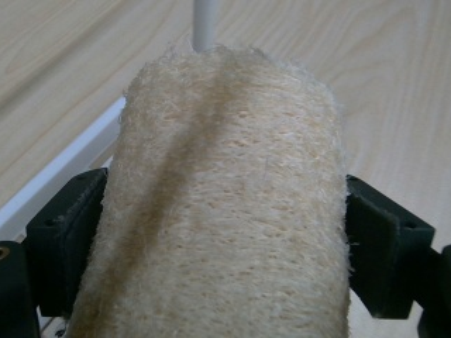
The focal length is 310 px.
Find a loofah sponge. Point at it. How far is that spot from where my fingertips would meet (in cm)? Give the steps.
Where the fingertips would meet: pixel (210, 189), depth ~ 11.4 cm
Loofah sponge: pixel (219, 264), depth ~ 5.5 cm
Ahead = object depth - fingertip depth = 5.5 - 11.4 = -5.9 cm
Right of the fingertips ~ -0.3 cm
Down from the fingertips ~ 1.0 cm
Distance = sqrt(ahead**2 + right**2 + down**2) = sqrt((-5.9)**2 + (-0.3)**2 + 1.0**2) = 6.0 cm
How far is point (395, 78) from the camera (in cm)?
18.1
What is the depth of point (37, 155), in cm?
15.6
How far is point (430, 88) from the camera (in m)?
0.178
